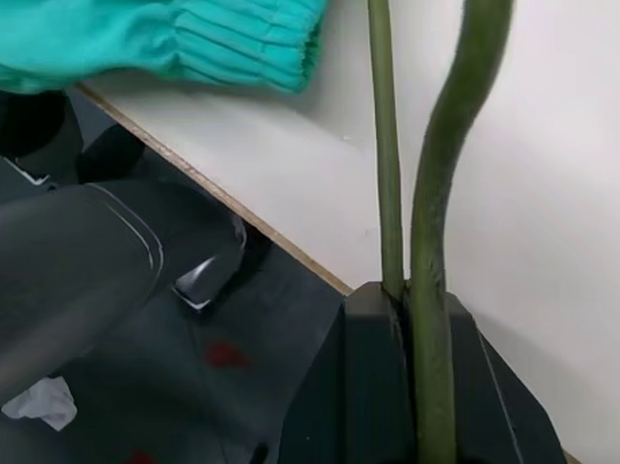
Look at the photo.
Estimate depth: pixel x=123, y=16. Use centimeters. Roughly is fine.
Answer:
11 centimeters
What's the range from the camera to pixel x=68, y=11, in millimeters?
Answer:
114 millimeters
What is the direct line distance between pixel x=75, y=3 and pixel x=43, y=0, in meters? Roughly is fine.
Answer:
0.01 meters
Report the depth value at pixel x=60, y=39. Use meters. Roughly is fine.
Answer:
0.11 meters
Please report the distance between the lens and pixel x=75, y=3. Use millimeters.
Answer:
113 millimeters
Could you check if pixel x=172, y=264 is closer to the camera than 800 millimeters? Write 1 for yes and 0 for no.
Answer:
1
